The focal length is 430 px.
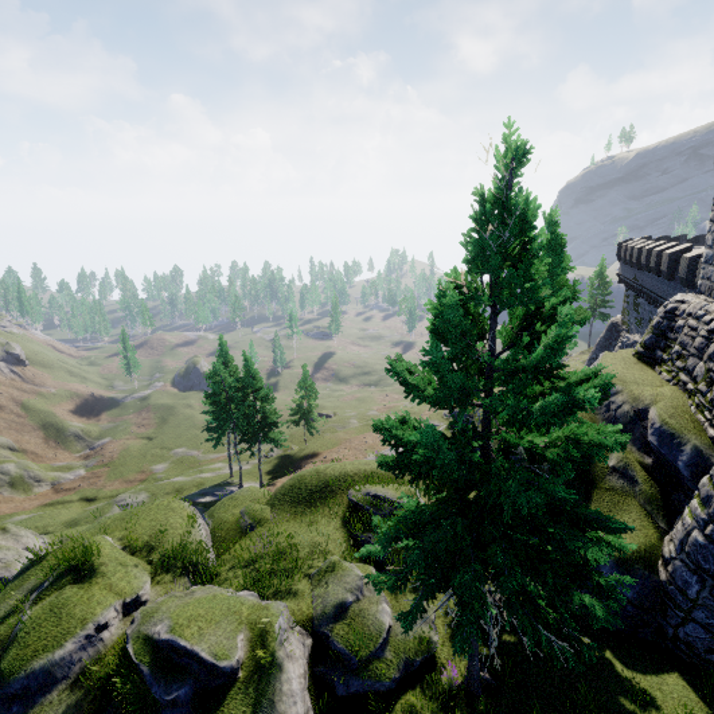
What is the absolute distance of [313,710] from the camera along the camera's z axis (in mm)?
10834

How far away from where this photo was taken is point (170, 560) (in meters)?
15.0

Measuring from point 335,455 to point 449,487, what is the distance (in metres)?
39.9

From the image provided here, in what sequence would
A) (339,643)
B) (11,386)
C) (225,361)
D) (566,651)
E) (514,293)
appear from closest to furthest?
1. (514,293)
2. (566,651)
3. (339,643)
4. (225,361)
5. (11,386)

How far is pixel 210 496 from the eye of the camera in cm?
3896

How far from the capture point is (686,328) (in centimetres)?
1607

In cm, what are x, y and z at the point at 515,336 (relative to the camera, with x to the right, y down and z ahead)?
(321, -42, 851)

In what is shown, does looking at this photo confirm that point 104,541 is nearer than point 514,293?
No

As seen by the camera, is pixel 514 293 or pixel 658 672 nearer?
pixel 514 293

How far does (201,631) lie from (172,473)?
5161 centimetres

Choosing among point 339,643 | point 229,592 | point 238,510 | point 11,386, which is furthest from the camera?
point 11,386

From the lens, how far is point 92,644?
1127cm

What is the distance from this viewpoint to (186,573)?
1475cm

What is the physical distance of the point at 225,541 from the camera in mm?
18080

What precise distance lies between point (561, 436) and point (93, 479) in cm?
6491

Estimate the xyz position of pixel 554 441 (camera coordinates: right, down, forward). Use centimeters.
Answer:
(392, 166, 831)

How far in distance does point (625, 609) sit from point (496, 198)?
39.0ft

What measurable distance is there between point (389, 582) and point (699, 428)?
10.9 metres

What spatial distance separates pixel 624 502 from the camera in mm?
13864

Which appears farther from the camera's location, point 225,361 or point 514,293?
point 225,361

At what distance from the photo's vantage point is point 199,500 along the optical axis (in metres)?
37.5

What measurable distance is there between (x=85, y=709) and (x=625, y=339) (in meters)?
39.8

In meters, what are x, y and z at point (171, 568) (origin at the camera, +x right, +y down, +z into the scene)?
(-6.10, 6.98, 14.69)
